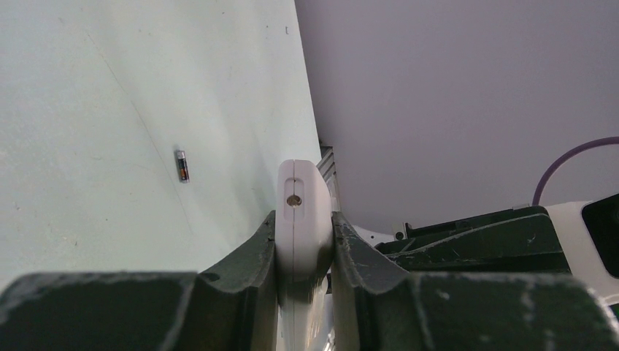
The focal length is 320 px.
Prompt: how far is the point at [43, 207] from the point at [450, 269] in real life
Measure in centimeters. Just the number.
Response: 33.4

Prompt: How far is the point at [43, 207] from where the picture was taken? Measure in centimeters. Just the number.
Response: 27.7

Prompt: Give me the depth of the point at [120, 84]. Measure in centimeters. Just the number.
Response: 33.4

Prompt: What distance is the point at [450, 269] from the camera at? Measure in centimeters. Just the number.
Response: 16.9

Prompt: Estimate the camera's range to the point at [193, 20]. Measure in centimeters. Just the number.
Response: 41.6

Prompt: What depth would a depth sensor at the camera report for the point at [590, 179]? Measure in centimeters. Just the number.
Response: 64.2

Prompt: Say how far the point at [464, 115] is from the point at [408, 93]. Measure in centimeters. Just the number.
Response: 12.9

